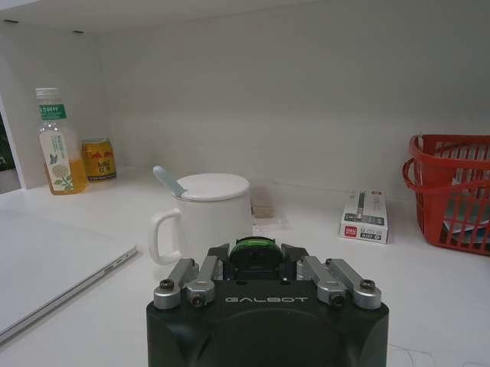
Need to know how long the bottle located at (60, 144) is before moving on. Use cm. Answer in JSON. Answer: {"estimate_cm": 20.2}
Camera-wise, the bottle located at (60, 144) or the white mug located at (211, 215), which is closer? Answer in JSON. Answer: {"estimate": "white mug"}
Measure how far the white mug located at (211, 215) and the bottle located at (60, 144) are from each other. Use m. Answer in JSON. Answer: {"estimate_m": 0.428}
